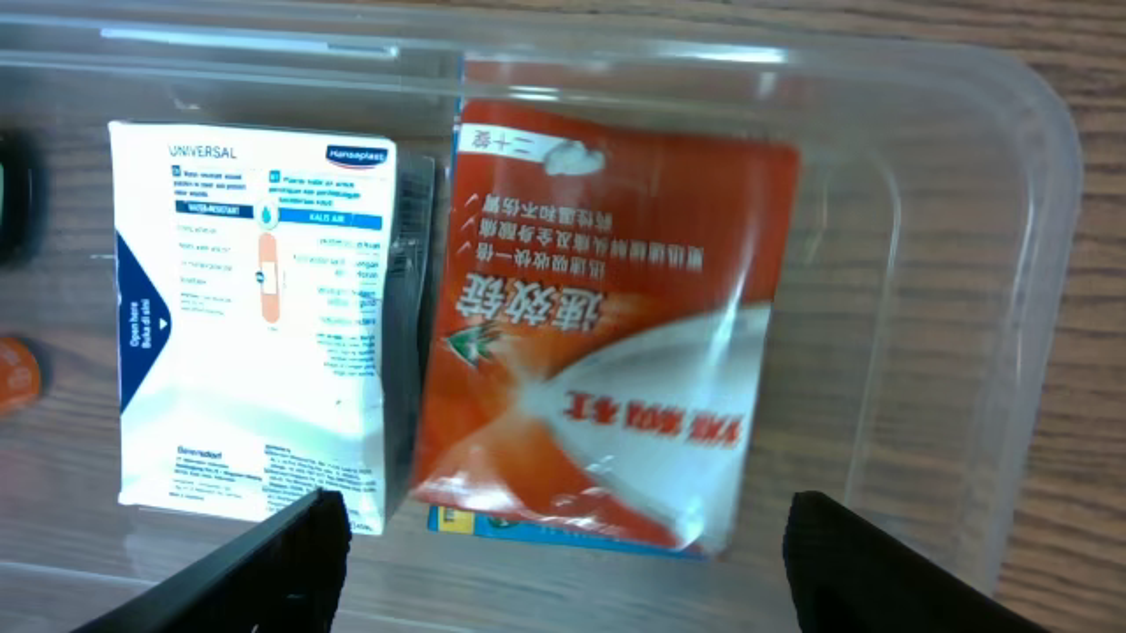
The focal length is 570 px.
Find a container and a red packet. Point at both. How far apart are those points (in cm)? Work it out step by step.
Container: at (928, 125), depth ≈ 16.8 cm
Red packet: at (620, 222), depth ≈ 11.7 cm
Difference across the image ≈ 10.4 cm
Depth difference = 16.8 - 11.7 = 5.1 cm
Straight-line distance = √(difference across the image² + depth difference²) = √(10.4² + 5.1²) = 11.6 cm
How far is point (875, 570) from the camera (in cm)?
6.8
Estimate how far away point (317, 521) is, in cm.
8.6
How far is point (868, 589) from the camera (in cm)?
6.9
